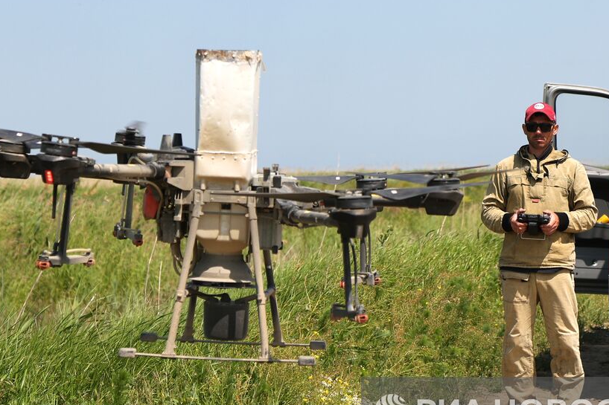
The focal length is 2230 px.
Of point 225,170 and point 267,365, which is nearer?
point 225,170

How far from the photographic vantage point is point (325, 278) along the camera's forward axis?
1979cm

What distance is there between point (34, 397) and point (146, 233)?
18.9 metres

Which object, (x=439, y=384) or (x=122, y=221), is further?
(x=439, y=384)

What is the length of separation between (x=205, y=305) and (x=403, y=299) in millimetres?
11051

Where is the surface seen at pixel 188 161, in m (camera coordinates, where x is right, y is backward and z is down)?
(-0.45, -8.76, -0.16)

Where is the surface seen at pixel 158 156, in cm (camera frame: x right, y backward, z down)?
(-58, -895, -18)

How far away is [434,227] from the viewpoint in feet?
104

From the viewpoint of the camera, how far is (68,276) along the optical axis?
972 inches

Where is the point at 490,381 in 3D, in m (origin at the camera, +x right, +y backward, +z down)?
(1.47, -17.66, 1.42)

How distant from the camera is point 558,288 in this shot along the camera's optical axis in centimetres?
1462

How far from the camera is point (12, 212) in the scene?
29671 mm

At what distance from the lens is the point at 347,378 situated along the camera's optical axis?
16.0m

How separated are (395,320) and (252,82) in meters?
10.6

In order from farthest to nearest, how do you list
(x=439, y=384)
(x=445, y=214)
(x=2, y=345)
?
(x=439, y=384), (x=2, y=345), (x=445, y=214)

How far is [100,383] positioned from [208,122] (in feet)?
15.7

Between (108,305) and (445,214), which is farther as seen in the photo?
(108,305)

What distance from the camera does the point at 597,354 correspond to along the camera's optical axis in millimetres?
21035

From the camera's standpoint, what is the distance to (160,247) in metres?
27.4

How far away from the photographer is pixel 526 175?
48.9 feet

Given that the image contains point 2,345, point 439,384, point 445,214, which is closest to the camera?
point 445,214

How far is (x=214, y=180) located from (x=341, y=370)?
7.61 metres

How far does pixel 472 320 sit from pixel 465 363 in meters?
2.02
